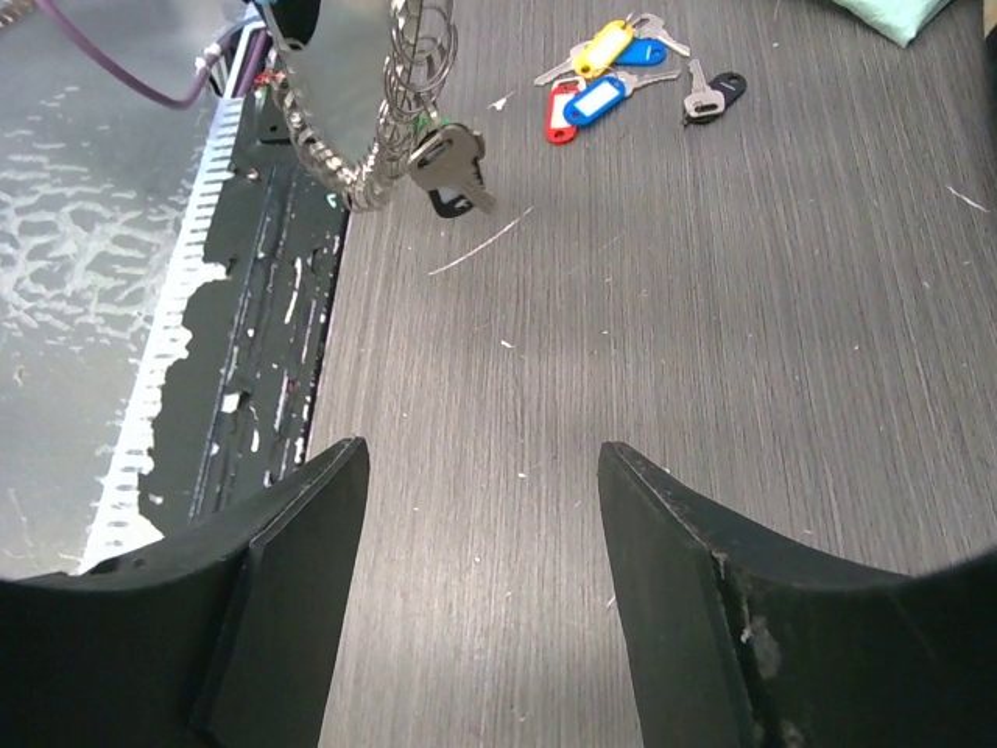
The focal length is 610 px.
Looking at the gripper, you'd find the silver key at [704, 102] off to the right in this shot.
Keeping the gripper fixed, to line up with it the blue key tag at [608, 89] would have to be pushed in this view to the left.
